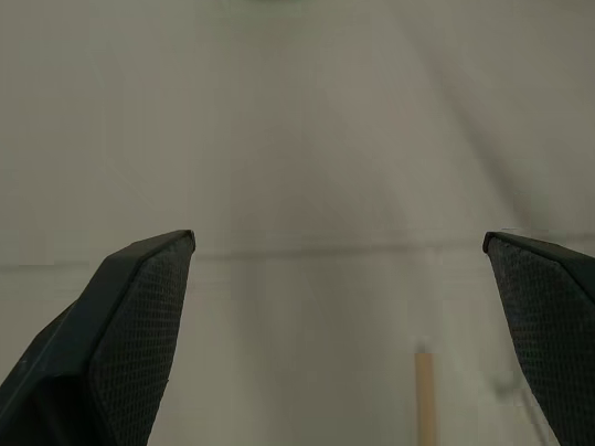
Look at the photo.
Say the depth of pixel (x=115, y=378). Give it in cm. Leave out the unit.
6

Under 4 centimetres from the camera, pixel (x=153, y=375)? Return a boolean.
false

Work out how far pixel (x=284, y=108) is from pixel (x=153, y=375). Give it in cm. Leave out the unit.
26

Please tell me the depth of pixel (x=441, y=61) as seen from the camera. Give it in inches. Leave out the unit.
14

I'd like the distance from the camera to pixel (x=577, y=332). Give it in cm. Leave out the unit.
7

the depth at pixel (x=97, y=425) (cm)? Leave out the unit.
6

